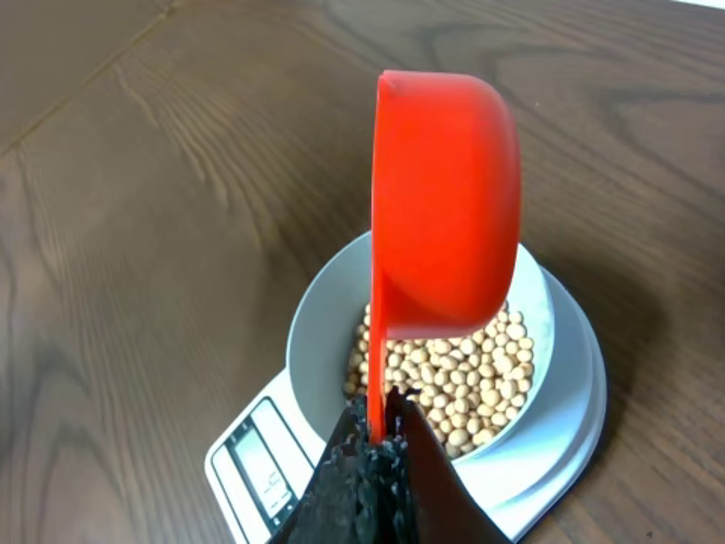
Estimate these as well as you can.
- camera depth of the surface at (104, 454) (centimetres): 35.9
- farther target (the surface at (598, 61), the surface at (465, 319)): surface at (598, 61)
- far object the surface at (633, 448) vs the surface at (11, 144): surface at (11, 144)
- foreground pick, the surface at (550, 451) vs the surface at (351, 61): surface at (550, 451)
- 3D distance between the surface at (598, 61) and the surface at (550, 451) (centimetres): 29.3
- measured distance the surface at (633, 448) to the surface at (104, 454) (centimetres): 34.6
